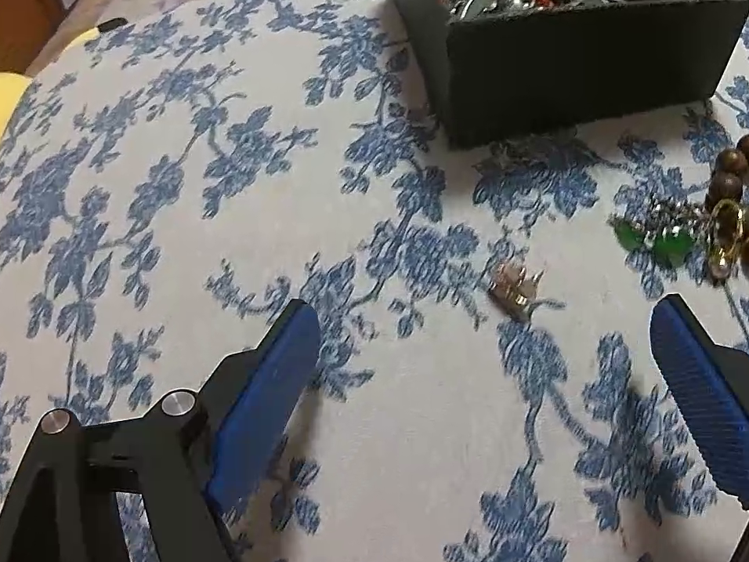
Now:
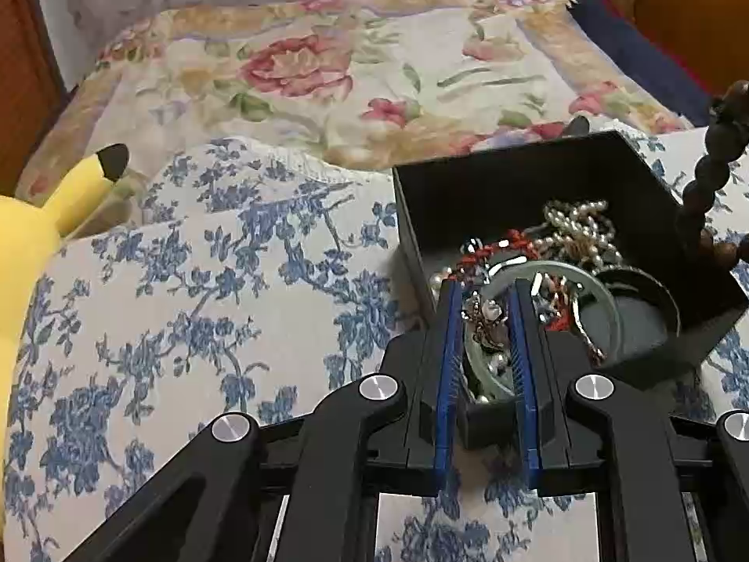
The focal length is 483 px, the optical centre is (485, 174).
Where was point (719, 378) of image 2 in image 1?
[733, 114]
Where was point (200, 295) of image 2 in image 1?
[185, 53]
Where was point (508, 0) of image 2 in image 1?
out of view
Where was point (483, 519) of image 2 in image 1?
[470, 223]
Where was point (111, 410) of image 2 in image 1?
[76, 166]
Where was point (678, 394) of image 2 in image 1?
[691, 120]
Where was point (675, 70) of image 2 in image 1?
out of view
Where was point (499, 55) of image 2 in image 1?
out of view
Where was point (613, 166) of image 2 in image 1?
out of view
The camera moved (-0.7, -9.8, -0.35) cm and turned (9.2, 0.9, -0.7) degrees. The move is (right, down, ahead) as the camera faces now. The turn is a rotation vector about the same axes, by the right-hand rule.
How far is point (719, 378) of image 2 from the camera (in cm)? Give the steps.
In image 1: (733, 114)
Lens distortion: too large to triangulate
Estimated depth ≈ 21.0 cm
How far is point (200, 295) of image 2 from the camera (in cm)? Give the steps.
In image 1: (185, 53)
Lens distortion: too large to triangulate
Estimated depth ≈ 22.6 cm
